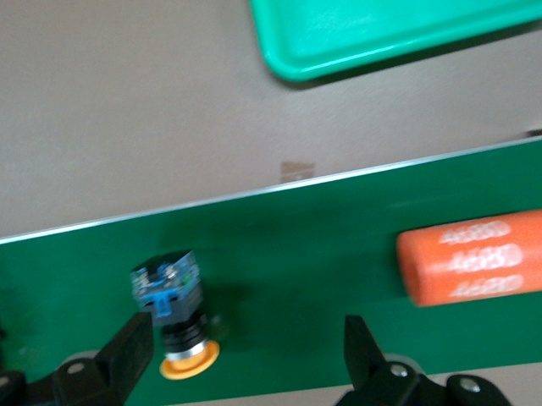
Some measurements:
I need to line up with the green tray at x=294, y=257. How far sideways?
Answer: 2.6 cm right, approximately.
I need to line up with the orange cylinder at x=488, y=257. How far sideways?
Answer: 13.3 cm right, approximately.
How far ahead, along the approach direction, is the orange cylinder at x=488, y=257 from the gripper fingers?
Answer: Approx. 2.3 cm.
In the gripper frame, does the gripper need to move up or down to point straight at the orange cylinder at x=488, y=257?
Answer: Shift up.
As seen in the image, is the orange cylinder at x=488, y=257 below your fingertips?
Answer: No.
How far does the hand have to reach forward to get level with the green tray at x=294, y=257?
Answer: The green tray at x=294, y=257 is 6.0 cm ahead.
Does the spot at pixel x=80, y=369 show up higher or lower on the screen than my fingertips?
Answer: The spot at pixel x=80, y=369 is lower in the 2D image.
